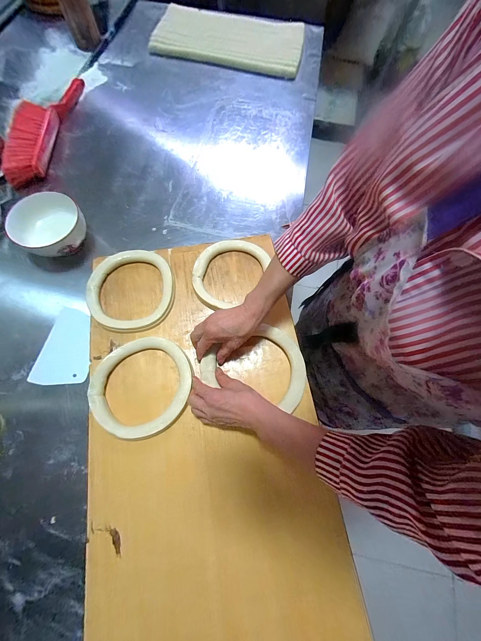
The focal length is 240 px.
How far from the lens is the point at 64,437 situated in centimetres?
42.5

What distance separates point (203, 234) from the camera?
0.57 meters

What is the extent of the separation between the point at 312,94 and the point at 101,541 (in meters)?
1.19

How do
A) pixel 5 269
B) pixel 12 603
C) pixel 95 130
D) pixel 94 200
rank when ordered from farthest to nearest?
pixel 95 130
pixel 94 200
pixel 5 269
pixel 12 603

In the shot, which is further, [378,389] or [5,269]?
[5,269]

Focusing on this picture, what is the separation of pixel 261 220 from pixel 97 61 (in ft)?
2.67

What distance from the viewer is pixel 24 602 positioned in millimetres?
356

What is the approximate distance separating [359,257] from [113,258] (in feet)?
1.57

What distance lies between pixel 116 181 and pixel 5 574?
785 mm

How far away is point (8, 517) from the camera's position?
38.5 centimetres

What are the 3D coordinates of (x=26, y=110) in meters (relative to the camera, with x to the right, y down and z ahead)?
(-0.551, -0.542, 0.619)

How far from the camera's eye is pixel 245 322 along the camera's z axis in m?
0.39

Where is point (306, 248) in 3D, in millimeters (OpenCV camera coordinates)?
(93, -102, 340)

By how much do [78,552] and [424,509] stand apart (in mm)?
489

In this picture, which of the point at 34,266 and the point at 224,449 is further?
the point at 34,266

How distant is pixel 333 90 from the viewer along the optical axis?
190.5 centimetres

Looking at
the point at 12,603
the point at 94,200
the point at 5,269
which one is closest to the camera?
the point at 12,603

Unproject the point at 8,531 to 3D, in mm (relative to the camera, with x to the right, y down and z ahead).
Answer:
(-367, 335, 380)

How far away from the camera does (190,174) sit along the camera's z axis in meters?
0.64

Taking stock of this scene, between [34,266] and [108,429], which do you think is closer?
[108,429]

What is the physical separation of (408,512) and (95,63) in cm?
130.9

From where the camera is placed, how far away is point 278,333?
0.47 m

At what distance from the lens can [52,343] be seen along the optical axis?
476mm
